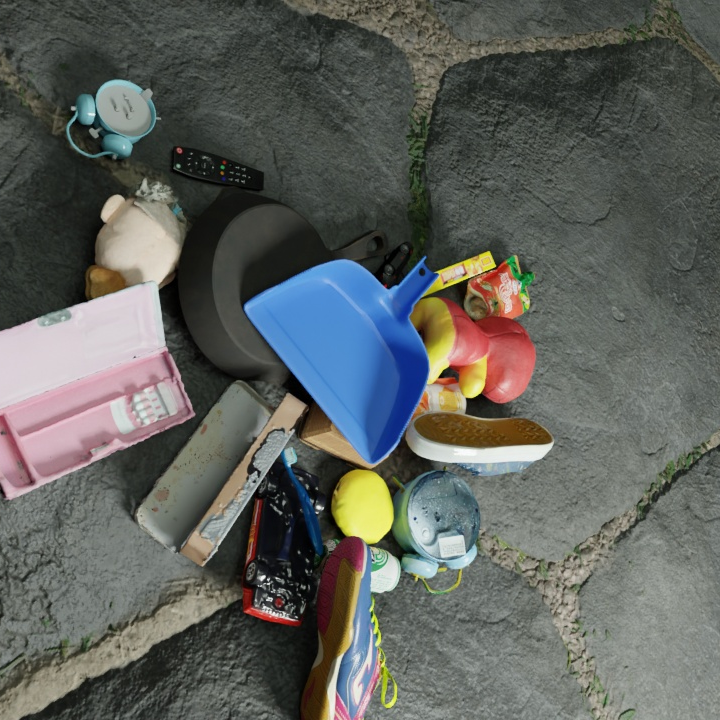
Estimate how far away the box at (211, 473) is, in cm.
104.0
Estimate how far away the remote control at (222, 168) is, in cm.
116.7
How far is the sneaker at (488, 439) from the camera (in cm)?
123.9
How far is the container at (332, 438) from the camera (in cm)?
115.1
